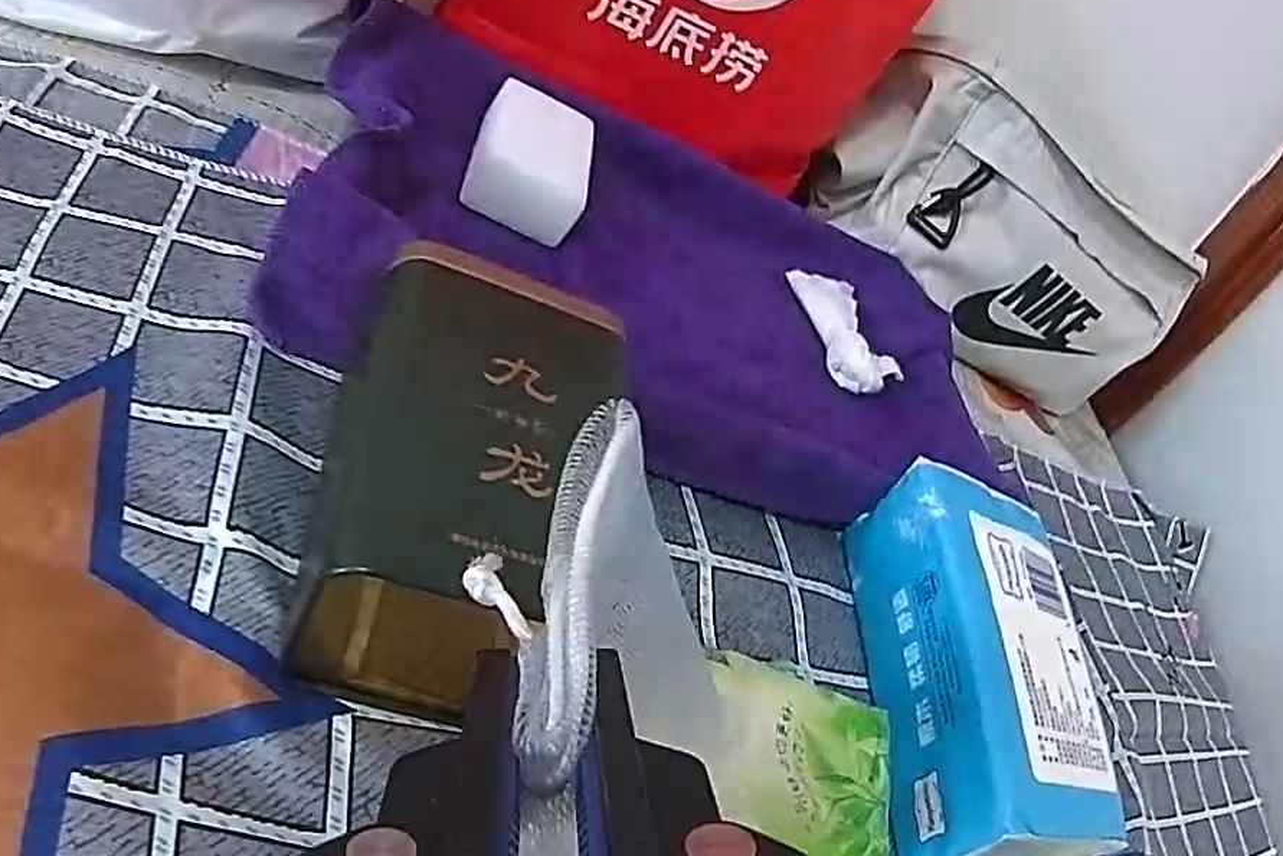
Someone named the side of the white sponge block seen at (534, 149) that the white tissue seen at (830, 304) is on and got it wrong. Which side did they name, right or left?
Left.
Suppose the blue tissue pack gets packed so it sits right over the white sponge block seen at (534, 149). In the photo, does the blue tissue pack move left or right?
Left.
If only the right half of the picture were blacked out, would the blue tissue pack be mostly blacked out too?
Yes.
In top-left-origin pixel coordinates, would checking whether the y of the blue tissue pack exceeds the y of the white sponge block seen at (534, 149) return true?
Yes.
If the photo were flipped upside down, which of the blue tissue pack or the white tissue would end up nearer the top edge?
The blue tissue pack.
